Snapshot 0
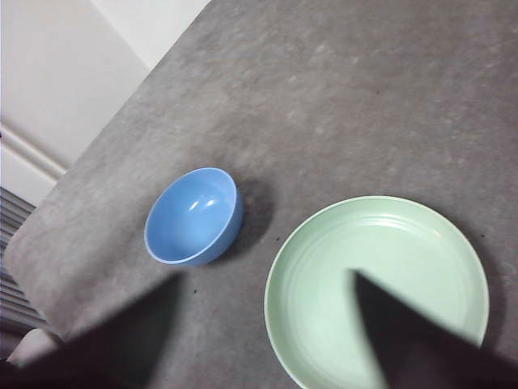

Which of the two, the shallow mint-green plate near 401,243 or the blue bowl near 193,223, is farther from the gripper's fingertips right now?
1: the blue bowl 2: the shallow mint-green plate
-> 1
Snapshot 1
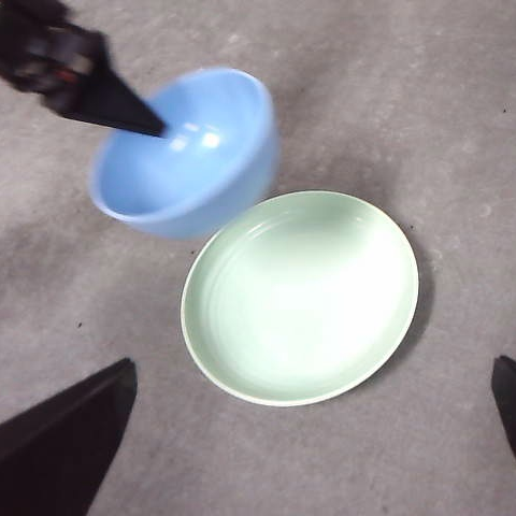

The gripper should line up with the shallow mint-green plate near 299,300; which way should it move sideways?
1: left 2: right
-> 1
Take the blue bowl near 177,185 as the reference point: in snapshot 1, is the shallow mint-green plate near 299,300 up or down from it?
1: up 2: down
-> 2
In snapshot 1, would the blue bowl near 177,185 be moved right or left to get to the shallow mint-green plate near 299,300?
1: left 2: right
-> 2
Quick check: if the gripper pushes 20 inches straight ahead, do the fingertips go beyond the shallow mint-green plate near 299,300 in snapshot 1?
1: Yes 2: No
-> 1
